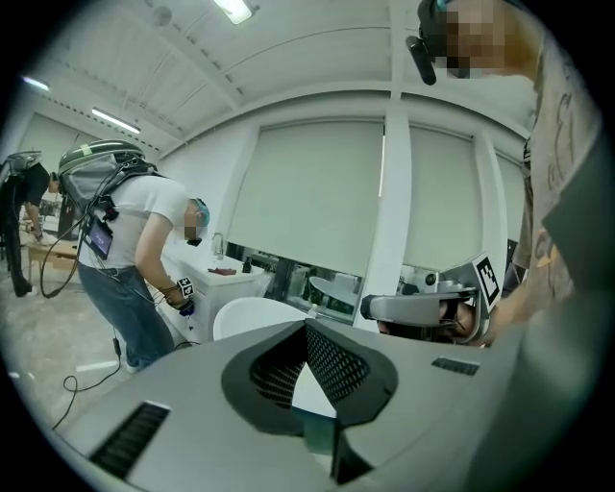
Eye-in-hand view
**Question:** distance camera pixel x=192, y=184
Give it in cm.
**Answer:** 179.7 cm

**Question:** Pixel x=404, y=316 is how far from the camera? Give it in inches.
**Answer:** 4.5 in

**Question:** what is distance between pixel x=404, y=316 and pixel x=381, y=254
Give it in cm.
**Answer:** 93.8 cm

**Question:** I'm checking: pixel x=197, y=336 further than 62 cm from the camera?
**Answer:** yes

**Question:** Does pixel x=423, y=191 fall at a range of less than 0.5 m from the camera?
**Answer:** no

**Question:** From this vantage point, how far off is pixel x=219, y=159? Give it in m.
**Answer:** 1.639 m

